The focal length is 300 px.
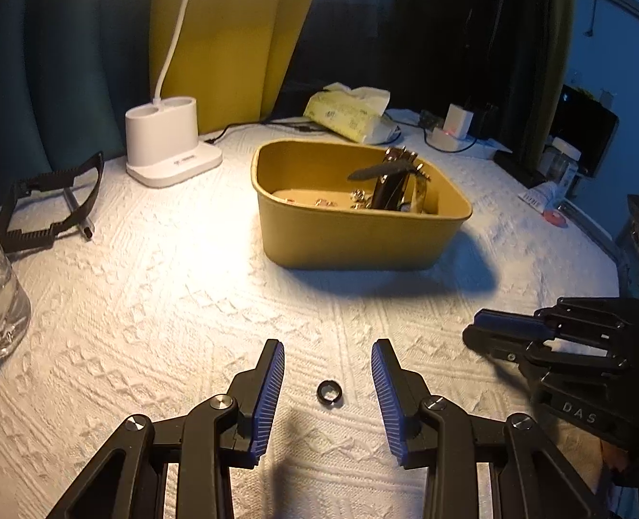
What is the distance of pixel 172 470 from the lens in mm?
96

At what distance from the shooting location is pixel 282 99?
1.528ft

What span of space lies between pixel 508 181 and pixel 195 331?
515 mm

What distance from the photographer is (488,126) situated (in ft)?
1.594

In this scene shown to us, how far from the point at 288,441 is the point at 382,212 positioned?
13.6 centimetres

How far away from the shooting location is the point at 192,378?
0.134m

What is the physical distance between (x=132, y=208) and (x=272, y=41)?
1.007 feet

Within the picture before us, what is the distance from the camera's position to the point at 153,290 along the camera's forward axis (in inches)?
6.72

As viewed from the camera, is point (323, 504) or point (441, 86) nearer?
point (323, 504)

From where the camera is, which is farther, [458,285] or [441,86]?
[441,86]

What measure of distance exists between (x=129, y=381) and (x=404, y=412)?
5.35 inches

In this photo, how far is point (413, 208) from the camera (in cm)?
21.4

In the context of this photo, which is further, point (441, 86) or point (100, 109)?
point (441, 86)

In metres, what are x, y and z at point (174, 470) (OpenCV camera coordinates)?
(-0.067, 0.095, 0.096)

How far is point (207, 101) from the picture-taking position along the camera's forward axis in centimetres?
35.1

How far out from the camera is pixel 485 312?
17.9 cm

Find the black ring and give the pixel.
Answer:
(329, 393)

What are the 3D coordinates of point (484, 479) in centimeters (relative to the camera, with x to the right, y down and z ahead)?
(8.8, 11.7, 10.6)
